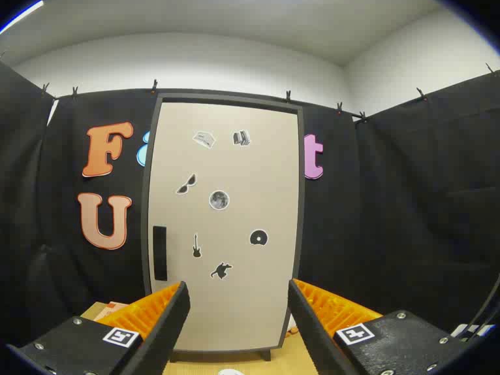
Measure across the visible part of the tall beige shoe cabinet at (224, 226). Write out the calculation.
Real size ≈ 36.5 cm
Edges: (144, 222), (301, 231)
Apparent size = √((301 - 144)² + (231 - 222)²) = 157 px
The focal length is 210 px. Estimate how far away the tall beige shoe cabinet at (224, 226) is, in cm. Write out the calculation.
Distance from the camera = focal length · real size / apparent size = 210 · 36.5 / 157 = 48.8 cm
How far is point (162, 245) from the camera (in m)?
0.44
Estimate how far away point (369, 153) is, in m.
1.19
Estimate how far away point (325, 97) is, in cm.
141.0
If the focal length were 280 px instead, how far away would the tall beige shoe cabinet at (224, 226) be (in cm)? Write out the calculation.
Distance from the camera = focal length · real size / apparent size = 280 · 36.5 / 157 = 65.1 cm
